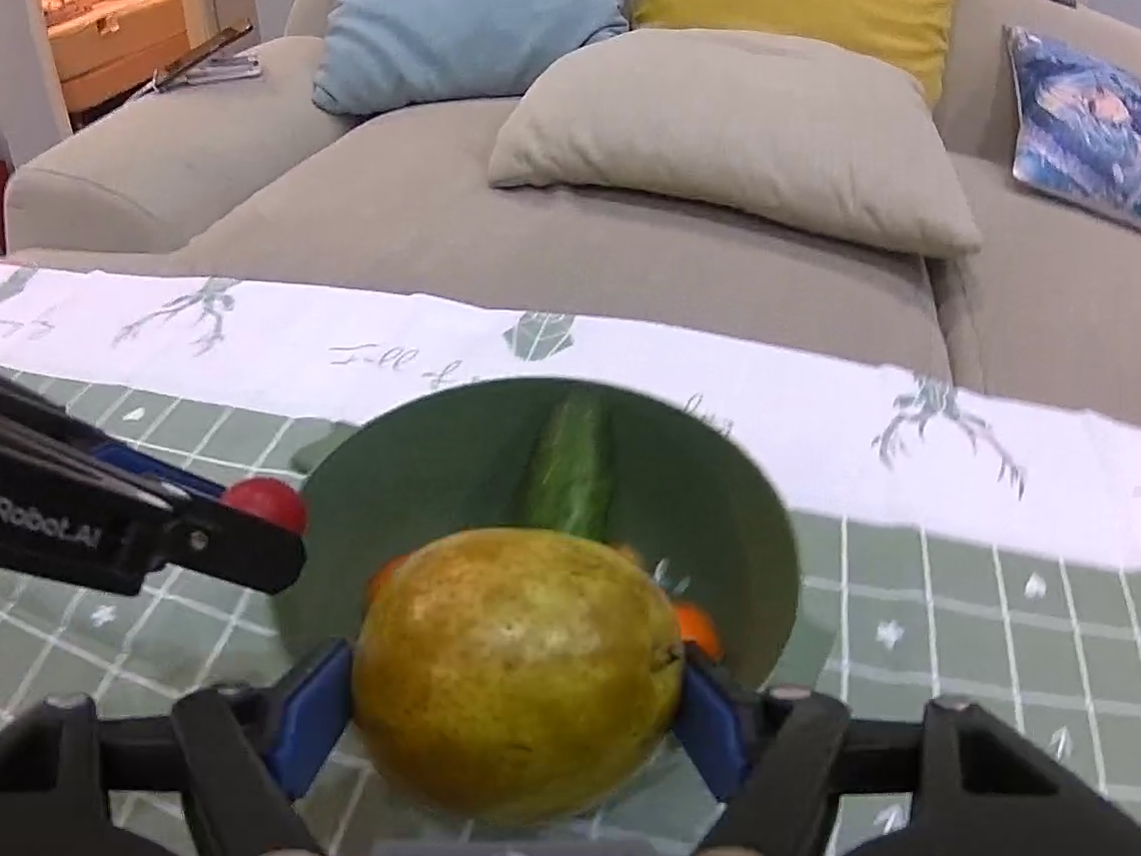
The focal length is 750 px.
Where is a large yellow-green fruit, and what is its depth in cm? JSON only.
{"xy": [518, 662], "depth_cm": 11.0}
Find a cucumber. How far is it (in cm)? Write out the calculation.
Pixel: (568, 486)
Edges: (532, 457), (613, 469)
Size in pixels = √((613 − 532)² + (469 − 457)²) = 82 px
Real size ≈ 3.5 cm
Distance = focal length × real size ÷ size in pixels = 750 × 3.5 ÷ 82 = 32.0 cm
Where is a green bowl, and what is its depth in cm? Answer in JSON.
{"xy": [434, 468], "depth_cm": 35.5}
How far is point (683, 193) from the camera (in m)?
0.626
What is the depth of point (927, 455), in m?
0.416
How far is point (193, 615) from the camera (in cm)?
35.4
